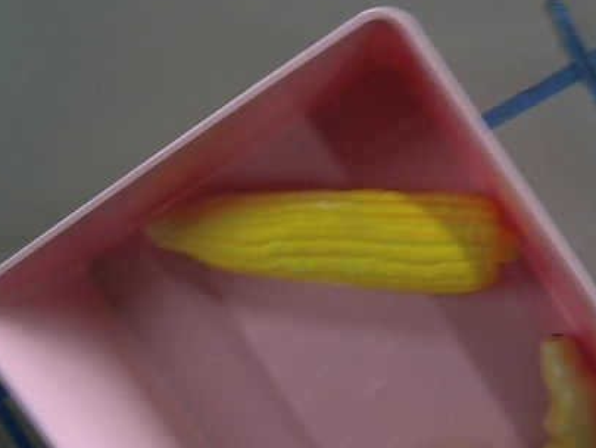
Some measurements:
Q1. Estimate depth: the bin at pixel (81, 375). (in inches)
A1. 14.8 in

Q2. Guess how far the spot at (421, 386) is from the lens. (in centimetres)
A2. 38.1 cm

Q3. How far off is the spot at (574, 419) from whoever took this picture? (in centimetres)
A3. 35.8 cm

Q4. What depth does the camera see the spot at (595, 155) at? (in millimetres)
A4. 350 mm

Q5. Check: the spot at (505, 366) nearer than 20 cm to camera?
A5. no

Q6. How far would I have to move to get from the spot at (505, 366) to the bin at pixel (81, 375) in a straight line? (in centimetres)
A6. 23.1 cm

